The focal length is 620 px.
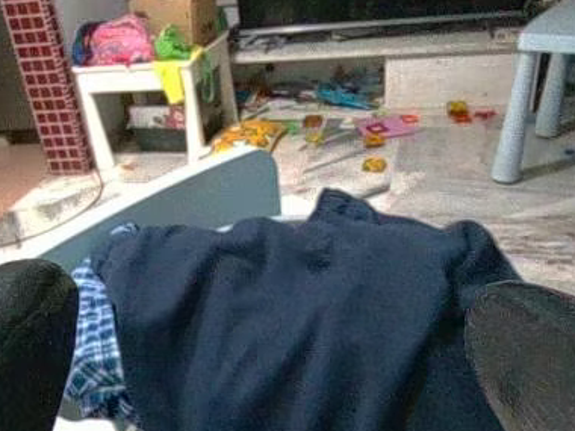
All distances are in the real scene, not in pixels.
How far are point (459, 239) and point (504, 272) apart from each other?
3.8 cm

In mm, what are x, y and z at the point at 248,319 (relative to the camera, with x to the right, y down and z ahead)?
(-25, 67, 394)

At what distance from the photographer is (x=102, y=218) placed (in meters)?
0.560

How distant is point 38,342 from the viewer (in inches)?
2.98

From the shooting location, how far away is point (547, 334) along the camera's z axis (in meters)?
0.082

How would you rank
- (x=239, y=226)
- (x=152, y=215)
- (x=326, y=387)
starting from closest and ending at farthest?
(x=326, y=387) < (x=239, y=226) < (x=152, y=215)

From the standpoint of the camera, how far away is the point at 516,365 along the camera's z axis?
0.089 meters

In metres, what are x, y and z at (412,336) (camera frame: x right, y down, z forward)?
(0.070, 0.069, 0.352)

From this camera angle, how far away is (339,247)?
0.415 m

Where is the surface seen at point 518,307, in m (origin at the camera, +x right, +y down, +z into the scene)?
(0.033, 0.013, 0.091)

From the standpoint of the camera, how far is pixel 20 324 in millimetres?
72

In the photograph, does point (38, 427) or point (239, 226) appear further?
point (239, 226)

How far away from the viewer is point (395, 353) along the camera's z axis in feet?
1.151

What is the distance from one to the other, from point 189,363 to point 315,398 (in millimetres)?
86

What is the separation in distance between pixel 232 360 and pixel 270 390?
3.1 centimetres

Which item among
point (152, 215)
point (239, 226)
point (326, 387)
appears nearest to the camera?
point (326, 387)

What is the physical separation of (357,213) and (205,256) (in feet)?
0.654

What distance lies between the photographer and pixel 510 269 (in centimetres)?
43.0

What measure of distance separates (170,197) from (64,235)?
118 mm

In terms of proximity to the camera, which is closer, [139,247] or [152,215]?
[139,247]

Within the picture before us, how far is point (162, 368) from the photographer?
0.384m

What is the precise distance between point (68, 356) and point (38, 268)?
1.5 cm

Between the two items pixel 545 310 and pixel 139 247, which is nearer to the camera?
pixel 545 310
